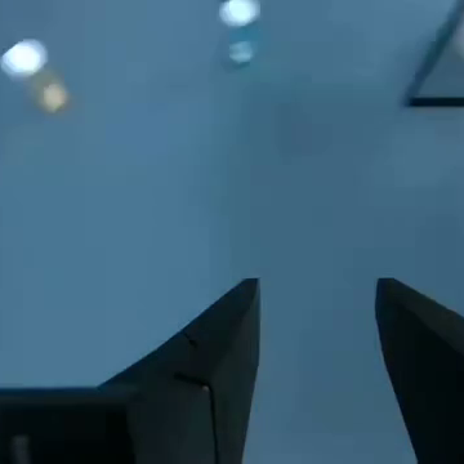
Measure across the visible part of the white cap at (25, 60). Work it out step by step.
Real size ≈ 2.6 cm
Edges: (15, 46), (33, 72)
Size in pixels = √((33 - 15)² + (72 - 46)²) = 32 px
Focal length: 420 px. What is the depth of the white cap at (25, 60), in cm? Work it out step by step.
Depth = focal length × real size / size in pixels = 420 × 2.6 / 32 = 34.1 cm
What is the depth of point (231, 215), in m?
0.368
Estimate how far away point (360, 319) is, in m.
0.348
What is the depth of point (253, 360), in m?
0.091
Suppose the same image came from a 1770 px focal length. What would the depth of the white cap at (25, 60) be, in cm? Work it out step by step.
Depth = focal length × real size / size in pixels = 1770 × 2.6 / 32 = 143.8 cm
